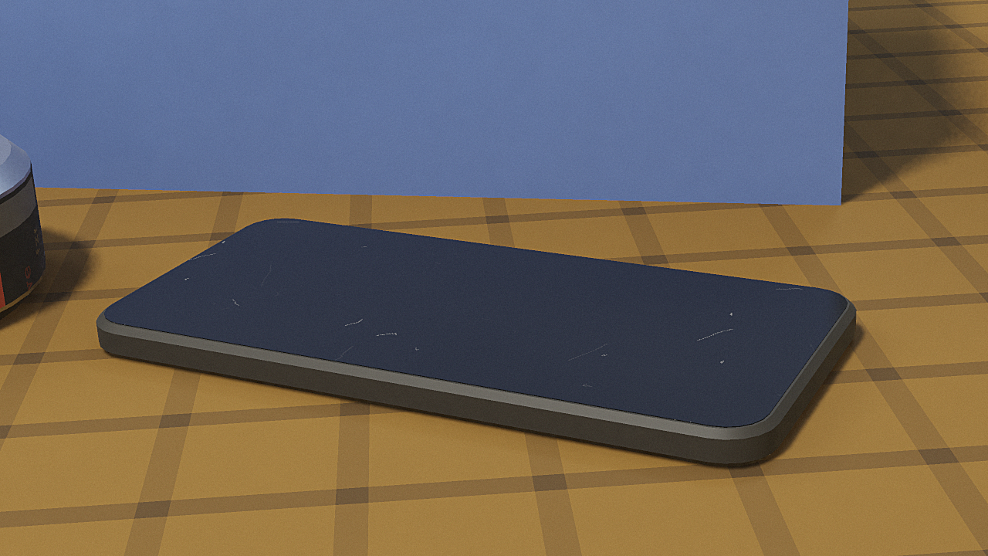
<question>As seen in the photo, which lies farther from the camera: pixel 851,117 or the phone @ 496,336?
(A) pixel 851,117 (B) the phone @ 496,336</question>
<answer>(A)</answer>
<question>As seen in the photo, which lies farther from the camera: pixel 850,34 or pixel 529,471?
(A) pixel 850,34 (B) pixel 529,471</question>
<answer>(A)</answer>
<question>As seen in the photo, which lies farther from the camera: pixel 325,527 or pixel 436,250?
(A) pixel 436,250 (B) pixel 325,527</question>
<answer>(A)</answer>
<question>Find out if pixel 598,320 is farther than 20 cm from the camera
(A) No (B) Yes</question>
<answer>(B)</answer>
<question>How far into the scene is pixel 265,251, counting from the camera?
(A) 60.0 cm (B) 40.9 cm</question>
<answer>(B)</answer>
